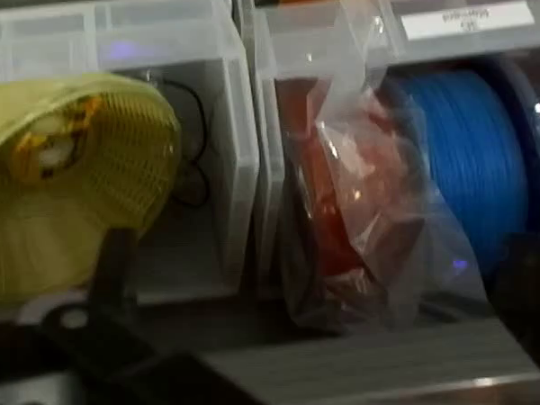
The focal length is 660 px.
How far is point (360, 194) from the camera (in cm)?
39.8
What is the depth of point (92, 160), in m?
0.482
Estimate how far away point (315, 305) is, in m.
0.446
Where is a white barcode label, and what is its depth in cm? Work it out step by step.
Position in the image: (490, 16)
Edge pixels: (403, 27), (531, 12)
Apparent size = sqrt((531 - 403)**2 + (27 - 12)**2) = 129 px
Actual size ~ 8.0 cm
Distance = focal length * actual size / apparent size = 660 * 8.0 / 129 = 40.9 cm
